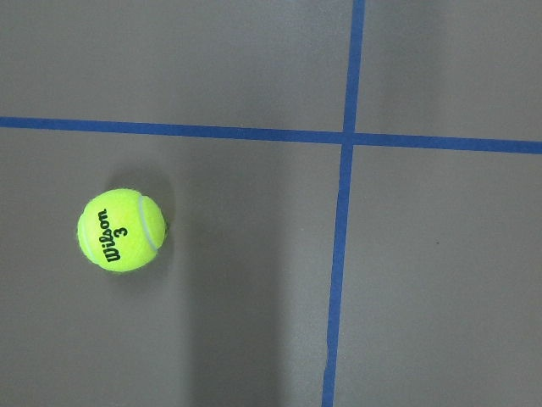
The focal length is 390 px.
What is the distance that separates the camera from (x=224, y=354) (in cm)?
36.2

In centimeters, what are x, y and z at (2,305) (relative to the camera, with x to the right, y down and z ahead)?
(-26.7, 10.3, 38.6)

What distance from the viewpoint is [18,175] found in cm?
37.6

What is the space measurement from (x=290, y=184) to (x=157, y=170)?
12.3 centimetres

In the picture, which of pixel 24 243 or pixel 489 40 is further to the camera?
pixel 24 243

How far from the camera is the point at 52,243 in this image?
37.6cm

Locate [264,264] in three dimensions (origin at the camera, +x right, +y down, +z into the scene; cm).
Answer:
(-0.6, 5.6, 35.2)

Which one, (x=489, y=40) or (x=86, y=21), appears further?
(x=86, y=21)

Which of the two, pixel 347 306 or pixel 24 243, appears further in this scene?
pixel 24 243

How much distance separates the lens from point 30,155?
0.37m

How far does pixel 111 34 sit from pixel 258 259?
0.805 feet

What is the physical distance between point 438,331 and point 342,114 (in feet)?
0.67

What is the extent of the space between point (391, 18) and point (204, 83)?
0.553 feet

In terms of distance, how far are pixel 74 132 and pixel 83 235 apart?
0.386 ft

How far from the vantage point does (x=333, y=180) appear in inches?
13.39

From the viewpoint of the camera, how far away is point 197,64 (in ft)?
1.14

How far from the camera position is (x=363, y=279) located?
0.34 metres

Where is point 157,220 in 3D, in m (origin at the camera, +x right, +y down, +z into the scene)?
(-0.094, 0.016, 0.324)

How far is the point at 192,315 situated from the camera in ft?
1.19

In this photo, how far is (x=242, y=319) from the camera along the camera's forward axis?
1.173ft

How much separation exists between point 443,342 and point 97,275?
320mm
